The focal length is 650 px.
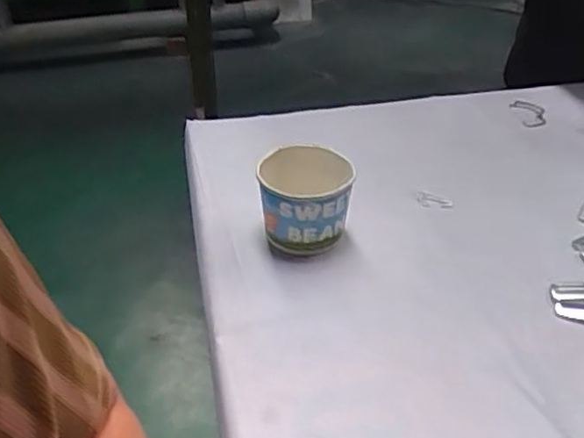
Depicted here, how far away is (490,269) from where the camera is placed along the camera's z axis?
618 millimetres

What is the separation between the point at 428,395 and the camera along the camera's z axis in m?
0.51

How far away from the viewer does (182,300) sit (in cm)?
165.6

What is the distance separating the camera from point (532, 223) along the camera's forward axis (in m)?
0.67

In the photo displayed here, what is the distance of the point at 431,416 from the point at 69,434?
0.916ft

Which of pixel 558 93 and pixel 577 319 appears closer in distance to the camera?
pixel 577 319

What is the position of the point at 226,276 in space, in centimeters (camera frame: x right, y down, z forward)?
(-6.3, 5.5, 62.3)

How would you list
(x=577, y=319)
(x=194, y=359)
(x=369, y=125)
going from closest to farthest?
(x=577, y=319) < (x=369, y=125) < (x=194, y=359)

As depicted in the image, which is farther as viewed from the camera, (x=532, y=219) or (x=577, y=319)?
(x=532, y=219)

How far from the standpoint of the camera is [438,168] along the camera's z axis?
30.18 inches

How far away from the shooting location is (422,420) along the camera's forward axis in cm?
48.7

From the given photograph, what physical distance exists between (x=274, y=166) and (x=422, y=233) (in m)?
0.17

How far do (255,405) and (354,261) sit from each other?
0.20m

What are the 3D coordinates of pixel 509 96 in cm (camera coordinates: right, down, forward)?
(29.8, -16.8, 89.1)

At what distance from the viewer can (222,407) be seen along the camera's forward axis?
1.632ft

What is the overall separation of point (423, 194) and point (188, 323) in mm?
1019

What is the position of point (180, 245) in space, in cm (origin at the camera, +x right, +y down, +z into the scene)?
(-31.3, 7.3, 181.2)

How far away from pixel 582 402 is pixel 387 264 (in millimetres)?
213

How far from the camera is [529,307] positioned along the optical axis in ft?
1.89

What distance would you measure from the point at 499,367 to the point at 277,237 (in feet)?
0.76

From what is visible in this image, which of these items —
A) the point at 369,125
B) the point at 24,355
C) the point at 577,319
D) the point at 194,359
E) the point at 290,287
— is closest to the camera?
the point at 24,355

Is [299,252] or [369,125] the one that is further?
[369,125]

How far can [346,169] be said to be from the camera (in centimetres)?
62.9
